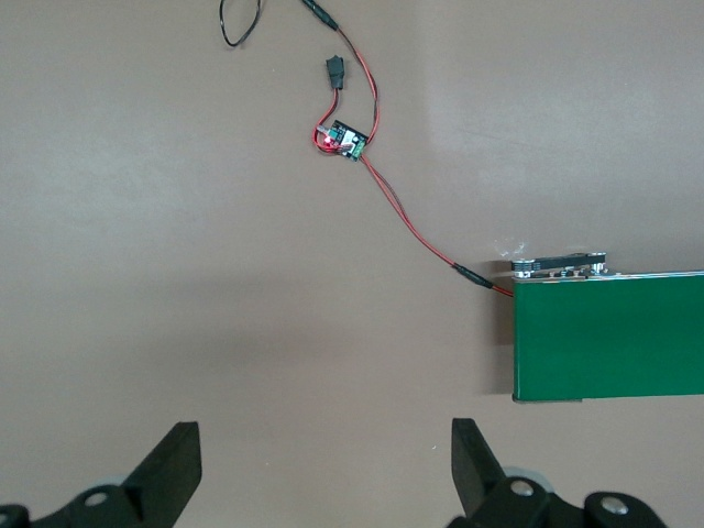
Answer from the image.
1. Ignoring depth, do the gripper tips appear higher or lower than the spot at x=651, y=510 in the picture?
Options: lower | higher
higher
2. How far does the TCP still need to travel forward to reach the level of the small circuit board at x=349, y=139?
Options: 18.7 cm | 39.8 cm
39.8 cm
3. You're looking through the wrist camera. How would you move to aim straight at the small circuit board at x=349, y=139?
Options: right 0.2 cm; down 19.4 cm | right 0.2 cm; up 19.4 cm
right 0.2 cm; up 19.4 cm
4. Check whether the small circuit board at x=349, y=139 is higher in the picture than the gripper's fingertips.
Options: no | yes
yes
